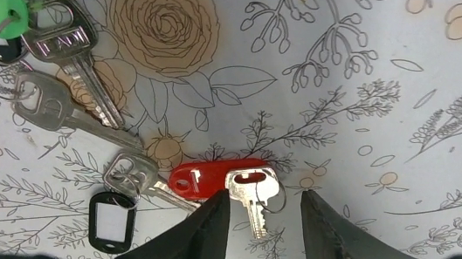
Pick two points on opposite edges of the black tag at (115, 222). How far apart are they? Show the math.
True span ≈ 2.2 cm
Edges: (89, 222), (134, 223)
Apparent span = √((134 - 89)² + (223 - 222)²) = 45 px
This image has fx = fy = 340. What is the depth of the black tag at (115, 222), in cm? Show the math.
Depth = focal length × true span / apparent span = 340 × 2.2 / 45 = 16.6 cm
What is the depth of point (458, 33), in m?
0.13
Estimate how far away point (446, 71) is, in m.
0.14
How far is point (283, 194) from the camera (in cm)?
17.0
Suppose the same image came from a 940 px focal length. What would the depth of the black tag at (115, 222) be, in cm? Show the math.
Depth = focal length × true span / apparent span = 940 × 2.2 / 45 = 46.0 cm
